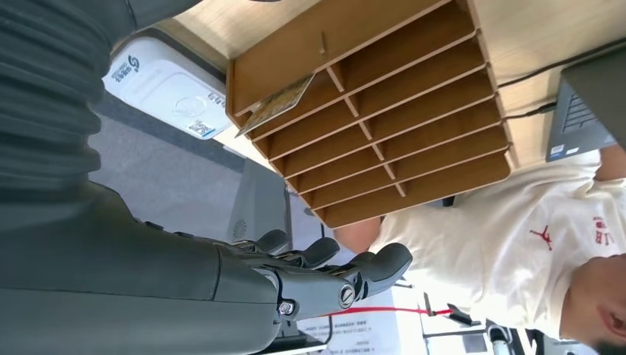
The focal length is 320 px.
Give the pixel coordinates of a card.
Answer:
(277, 104)

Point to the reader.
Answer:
(173, 86)

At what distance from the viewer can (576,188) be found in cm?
58.8
